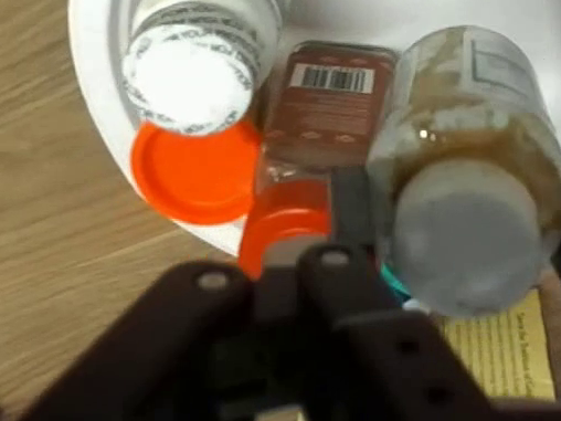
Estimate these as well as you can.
Which one's nearer, the barcode near column 320, row 77 or the cap near column 468, row 245? Format: JSON
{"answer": "cap"}
Give me the width of the cap near column 468, row 245, please. In mm, please. Format: JSON
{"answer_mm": 28}
Distance, the cap near column 468, row 245 to the barcode near column 320, row 77? In mm, please. Format: JSON
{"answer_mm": 150}
